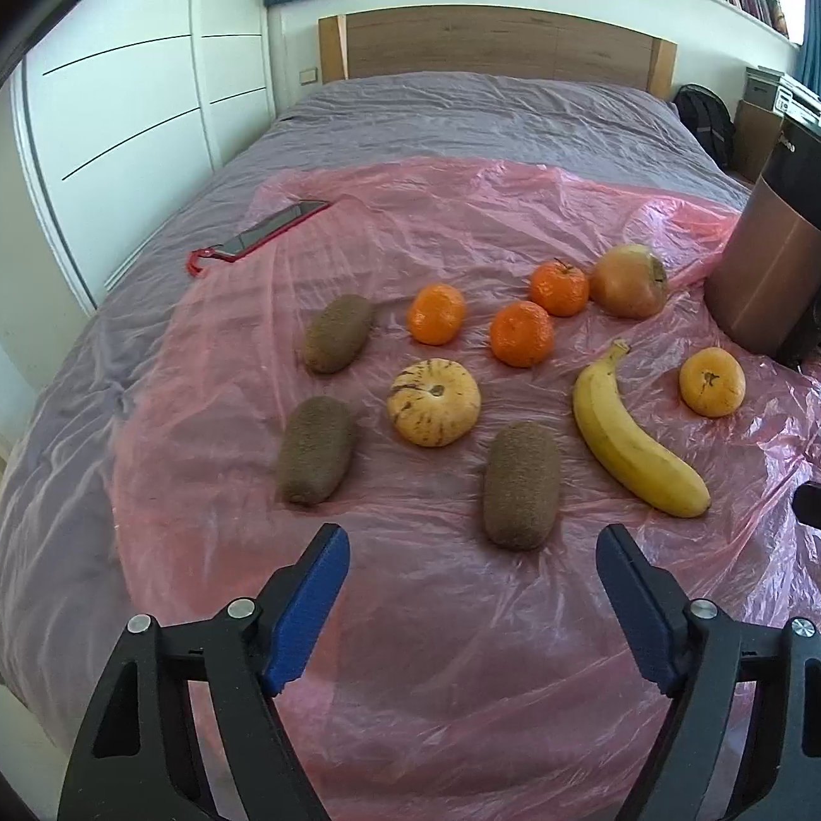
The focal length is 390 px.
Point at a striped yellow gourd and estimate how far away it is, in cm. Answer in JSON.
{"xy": [433, 401], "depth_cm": 21.7}
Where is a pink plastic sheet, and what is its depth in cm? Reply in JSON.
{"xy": [468, 208], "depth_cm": 35.6}
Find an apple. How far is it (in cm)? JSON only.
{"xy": [630, 281], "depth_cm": 28.0}
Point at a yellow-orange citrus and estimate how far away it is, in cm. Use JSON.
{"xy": [712, 382], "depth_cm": 23.4}
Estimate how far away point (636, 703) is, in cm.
13.2
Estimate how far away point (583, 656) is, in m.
0.148
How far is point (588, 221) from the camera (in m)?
0.377
